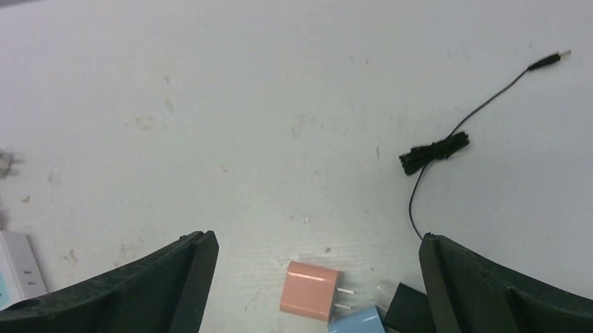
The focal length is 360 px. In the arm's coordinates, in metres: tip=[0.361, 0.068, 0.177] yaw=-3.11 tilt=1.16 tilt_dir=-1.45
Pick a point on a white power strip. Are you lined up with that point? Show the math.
White power strip: pixel (10, 281)
Going straight down, the gripper lands at: (357, 271)
Error right in the image ≈ -0.330 m
Error up in the image ≈ -0.010 m
Image right, in the arm's axes = (cos(yaw), sin(yaw)) = (cos(-3.11), sin(-3.11)) = (-1.000, -0.032)
Image up, in the arm's axes = (-sin(yaw), cos(yaw)) = (0.032, -1.000)
Move = error right · image right + error up · image up = -0.330 · (-1.000, -0.032) + (-0.010) · (0.032, -1.000) = (0.330, 0.021) m
New position = tip + move = (0.361, 0.068) + (0.330, 0.021) = (0.691, 0.089) m
Distance to move = √(0.330² + 0.021²) = 0.331 m
Lined up (within 0.02 m)? 0.331 ≥ 0.02, so no
